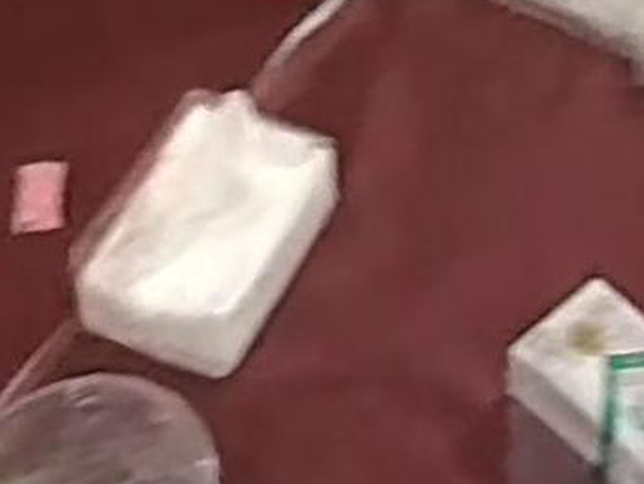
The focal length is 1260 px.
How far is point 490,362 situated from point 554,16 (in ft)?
0.841

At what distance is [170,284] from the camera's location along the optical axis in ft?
2.098

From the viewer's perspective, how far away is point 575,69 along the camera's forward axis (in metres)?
0.752

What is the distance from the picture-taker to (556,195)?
69.4 cm

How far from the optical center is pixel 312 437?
0.649m

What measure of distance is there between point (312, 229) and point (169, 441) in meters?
0.162

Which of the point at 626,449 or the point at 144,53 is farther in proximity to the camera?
the point at 144,53

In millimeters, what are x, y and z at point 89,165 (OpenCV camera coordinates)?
(-138, -45, 780)

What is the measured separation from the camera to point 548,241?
682mm

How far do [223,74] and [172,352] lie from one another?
21.8cm

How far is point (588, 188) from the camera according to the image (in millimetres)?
697

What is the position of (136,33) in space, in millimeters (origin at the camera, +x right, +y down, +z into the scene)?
(-114, -130, 813)

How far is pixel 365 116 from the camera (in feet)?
2.404

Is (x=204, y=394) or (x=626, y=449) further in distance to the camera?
(x=204, y=394)

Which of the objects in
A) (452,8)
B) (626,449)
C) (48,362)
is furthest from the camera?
(452,8)

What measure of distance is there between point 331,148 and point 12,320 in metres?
0.222

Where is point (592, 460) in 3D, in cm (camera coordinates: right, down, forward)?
(13.5, 10.9, 61.9)

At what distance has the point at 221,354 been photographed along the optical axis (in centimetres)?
64.6

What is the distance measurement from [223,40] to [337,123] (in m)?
0.117

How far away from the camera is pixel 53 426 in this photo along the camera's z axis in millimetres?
572

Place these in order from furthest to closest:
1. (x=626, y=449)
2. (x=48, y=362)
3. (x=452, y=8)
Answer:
(x=452, y=8)
(x=48, y=362)
(x=626, y=449)

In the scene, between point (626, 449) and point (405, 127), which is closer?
point (626, 449)

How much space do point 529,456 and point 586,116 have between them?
0.707 ft
